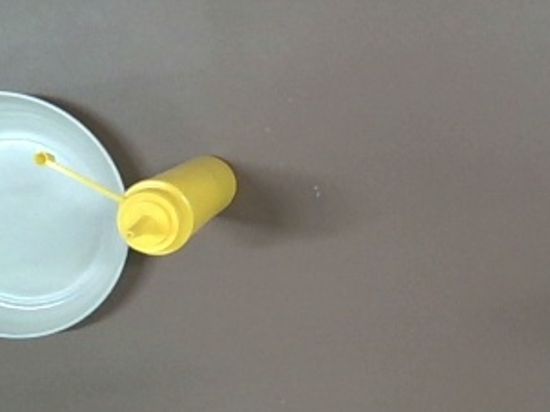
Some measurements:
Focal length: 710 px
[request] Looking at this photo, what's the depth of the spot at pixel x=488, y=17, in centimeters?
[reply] 52.9 cm
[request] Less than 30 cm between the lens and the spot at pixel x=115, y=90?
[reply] no
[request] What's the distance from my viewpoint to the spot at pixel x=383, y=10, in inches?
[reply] 21.3 in
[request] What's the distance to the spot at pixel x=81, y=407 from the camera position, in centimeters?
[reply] 64.2 cm
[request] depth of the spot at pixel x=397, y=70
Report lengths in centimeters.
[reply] 54.7 cm
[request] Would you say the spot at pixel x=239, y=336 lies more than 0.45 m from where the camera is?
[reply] yes
